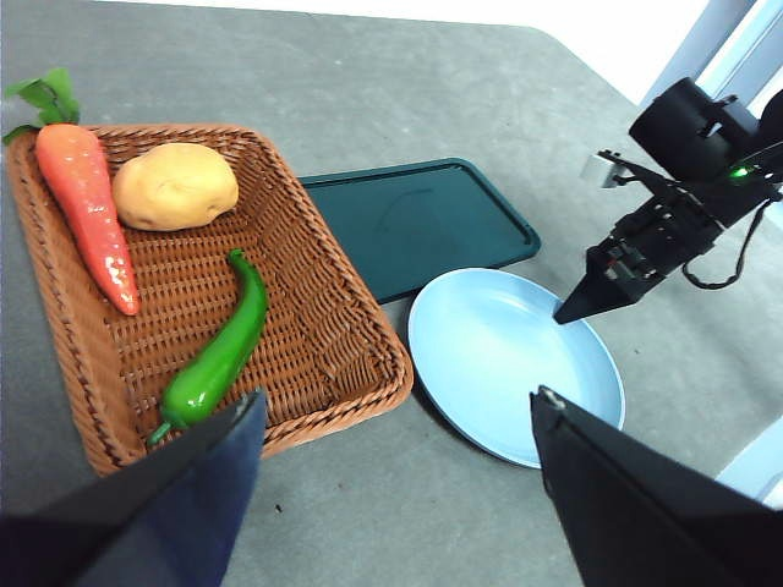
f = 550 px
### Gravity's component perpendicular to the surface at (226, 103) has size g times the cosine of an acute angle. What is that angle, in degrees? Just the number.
0

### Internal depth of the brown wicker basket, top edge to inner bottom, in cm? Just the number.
5.3

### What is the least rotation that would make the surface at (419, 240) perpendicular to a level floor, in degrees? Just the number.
90

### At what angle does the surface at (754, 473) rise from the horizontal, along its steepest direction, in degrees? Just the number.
2

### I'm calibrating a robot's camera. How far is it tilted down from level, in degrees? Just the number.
45

